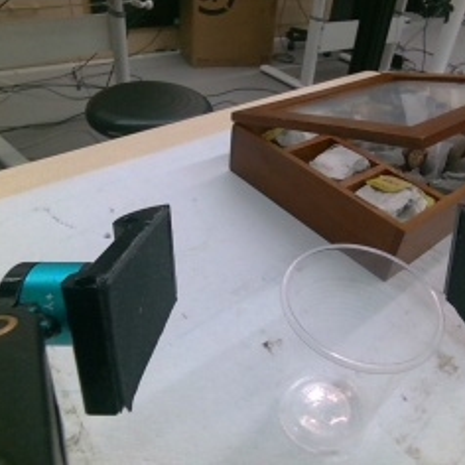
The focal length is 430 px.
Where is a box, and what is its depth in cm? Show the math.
Position in the image: (229, 18)
Opposite edges: (180, 29), (272, 29)
Apparent span = 272 - 180 = 92 px
Real span: about 56.5 cm
Depth = focal length * real span / apparent span = 430 * 56.5 / 92 = 264.1 cm
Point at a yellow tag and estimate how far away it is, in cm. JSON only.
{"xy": [385, 184], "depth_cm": 34.4}
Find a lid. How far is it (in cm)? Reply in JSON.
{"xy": [402, 109], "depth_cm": 38.9}
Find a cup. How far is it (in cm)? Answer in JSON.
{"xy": [361, 308], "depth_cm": 22.0}
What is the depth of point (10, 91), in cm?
200.7
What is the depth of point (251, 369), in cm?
25.6
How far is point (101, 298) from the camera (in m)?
0.070
